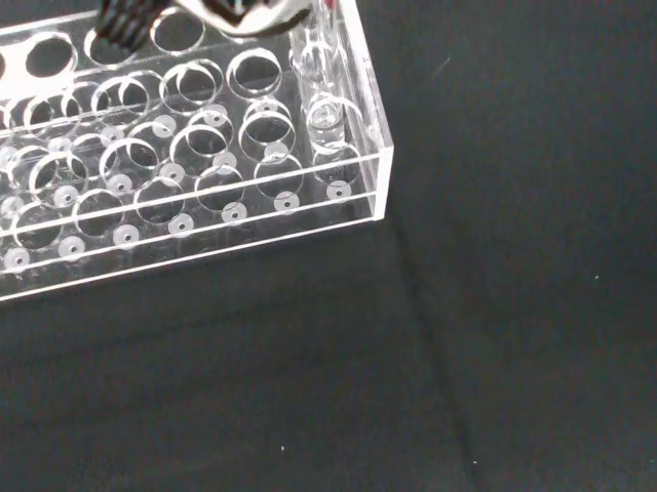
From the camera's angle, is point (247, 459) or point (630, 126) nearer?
point (247, 459)

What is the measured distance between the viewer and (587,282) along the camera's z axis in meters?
0.274

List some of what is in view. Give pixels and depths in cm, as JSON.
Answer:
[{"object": "rack", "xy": [205, 164], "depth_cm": 27.4}]

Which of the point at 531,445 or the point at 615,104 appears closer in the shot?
the point at 531,445

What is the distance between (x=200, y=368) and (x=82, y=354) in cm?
5.1

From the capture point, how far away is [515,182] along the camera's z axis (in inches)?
11.35

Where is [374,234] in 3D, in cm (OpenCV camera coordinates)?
(1.9, -0.6, 28.3)

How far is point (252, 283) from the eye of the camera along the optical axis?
0.278m

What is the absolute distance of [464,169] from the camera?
0.291 metres

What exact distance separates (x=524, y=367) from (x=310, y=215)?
113 millimetres

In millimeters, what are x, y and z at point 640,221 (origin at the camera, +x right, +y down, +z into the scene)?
(137, -11, 282)

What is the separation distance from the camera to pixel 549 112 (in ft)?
0.979

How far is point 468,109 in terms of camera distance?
300 mm

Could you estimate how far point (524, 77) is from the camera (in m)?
0.304

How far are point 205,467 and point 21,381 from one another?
0.288 feet

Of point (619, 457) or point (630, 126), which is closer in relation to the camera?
point (619, 457)

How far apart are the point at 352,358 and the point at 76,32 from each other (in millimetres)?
168

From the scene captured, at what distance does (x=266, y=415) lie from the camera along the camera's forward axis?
261 millimetres
